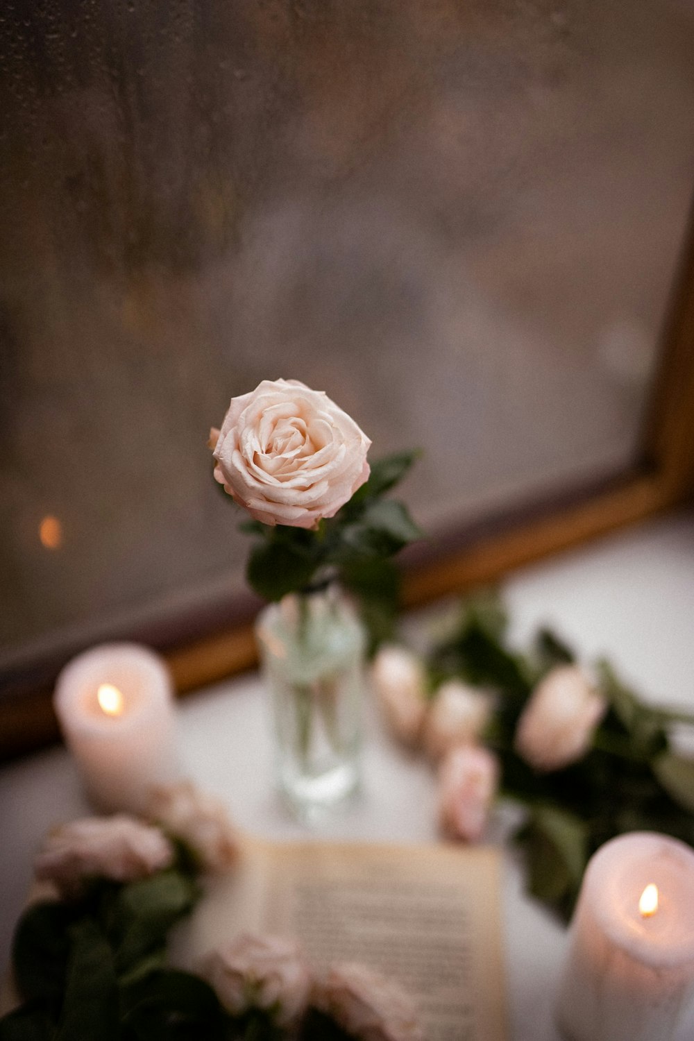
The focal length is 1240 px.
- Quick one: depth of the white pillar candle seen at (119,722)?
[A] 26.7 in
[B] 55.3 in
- A
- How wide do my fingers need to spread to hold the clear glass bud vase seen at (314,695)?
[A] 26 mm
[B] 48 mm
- B
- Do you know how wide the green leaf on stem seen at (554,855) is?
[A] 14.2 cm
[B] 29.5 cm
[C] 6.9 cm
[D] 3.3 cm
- D
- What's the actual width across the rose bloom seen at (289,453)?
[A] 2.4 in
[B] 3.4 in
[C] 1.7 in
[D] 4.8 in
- A
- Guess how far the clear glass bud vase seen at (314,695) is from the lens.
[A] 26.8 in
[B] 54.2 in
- A
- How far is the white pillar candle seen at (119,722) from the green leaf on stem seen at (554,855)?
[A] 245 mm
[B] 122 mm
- A
